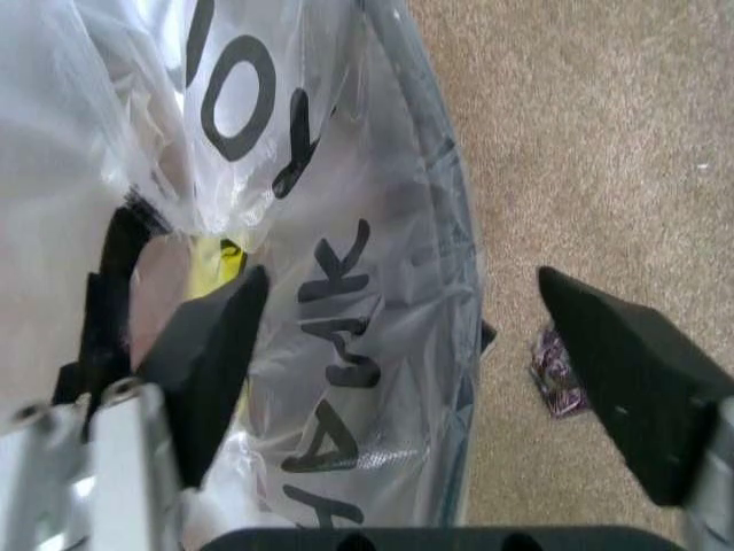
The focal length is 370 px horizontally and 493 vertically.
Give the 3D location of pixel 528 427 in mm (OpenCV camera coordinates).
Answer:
(144, 96, 324)

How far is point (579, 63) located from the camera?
332 millimetres

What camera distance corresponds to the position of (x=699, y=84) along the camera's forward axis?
0.31 metres

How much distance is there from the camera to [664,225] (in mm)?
315

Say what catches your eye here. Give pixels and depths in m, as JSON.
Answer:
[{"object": "small dark scrap", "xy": [559, 372], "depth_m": 0.320}]

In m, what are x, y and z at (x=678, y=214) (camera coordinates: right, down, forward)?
(0.267, -0.042, 0.313)

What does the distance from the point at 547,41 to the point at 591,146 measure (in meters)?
0.08

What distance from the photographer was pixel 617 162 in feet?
1.06

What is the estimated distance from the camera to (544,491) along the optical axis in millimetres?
320

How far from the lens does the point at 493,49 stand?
0.34 metres

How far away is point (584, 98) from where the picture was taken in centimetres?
33.0

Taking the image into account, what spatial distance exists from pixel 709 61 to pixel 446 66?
0.22 m

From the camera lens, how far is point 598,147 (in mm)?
327

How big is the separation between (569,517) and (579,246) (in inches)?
6.87
